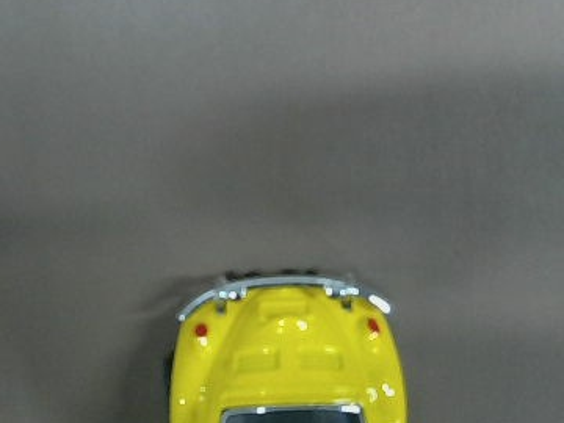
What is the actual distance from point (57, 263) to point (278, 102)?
5.7cm

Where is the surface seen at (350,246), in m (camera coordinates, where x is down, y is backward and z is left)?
(0.008, -0.158, -0.015)

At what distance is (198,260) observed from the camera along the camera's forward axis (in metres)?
0.153

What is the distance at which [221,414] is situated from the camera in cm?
12.4

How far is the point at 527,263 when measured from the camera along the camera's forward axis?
0.163m

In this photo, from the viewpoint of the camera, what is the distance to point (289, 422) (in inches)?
4.85

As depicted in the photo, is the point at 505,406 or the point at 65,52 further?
the point at 505,406

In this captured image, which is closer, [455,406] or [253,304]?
[253,304]

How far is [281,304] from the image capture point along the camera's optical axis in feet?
0.436

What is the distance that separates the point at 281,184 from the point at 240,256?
0.018 m

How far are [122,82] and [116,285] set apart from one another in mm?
42

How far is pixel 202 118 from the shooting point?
0.488 ft

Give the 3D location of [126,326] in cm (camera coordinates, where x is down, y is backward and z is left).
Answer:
(2.5, -15.3, 3.4)

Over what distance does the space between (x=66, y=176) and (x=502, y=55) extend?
0.092 meters

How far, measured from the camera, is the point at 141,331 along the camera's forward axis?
15.5 cm

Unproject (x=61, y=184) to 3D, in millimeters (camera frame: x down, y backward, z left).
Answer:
(-6, -146, 45)

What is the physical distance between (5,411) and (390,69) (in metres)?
0.110

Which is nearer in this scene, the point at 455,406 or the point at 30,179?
the point at 30,179

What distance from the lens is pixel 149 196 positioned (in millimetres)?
149

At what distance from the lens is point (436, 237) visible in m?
0.160

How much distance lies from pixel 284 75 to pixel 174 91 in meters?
0.022
